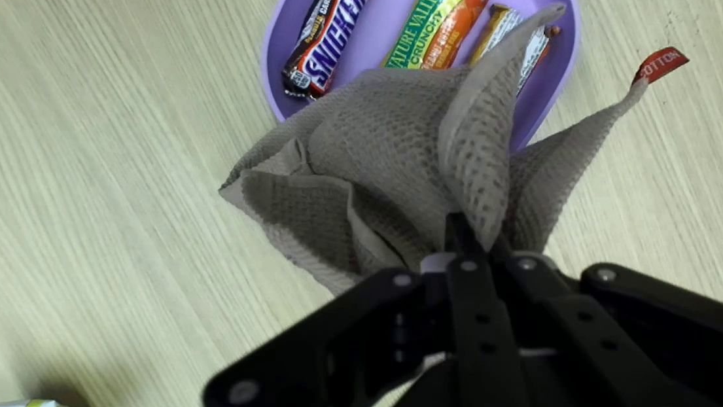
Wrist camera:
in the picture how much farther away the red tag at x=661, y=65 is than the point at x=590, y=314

Roughly 226 millimetres.

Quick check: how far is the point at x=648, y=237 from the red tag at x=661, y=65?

Roughly 127 millimetres.

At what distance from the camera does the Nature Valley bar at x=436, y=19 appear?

Roughly 296 millimetres.

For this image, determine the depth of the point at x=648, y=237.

Roughly 354 millimetres.

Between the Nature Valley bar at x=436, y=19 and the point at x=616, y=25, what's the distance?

Roughly 134 millimetres.

